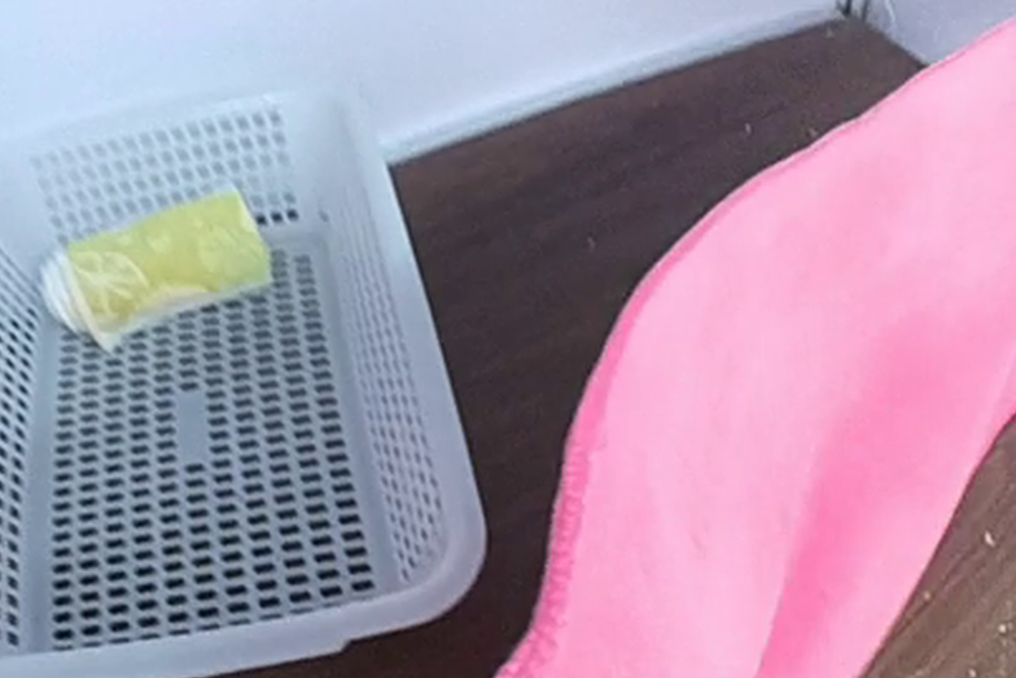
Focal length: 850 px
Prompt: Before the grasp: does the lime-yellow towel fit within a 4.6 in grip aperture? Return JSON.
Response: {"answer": true}

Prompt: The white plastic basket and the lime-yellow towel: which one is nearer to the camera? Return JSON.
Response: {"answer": "white plastic basket"}

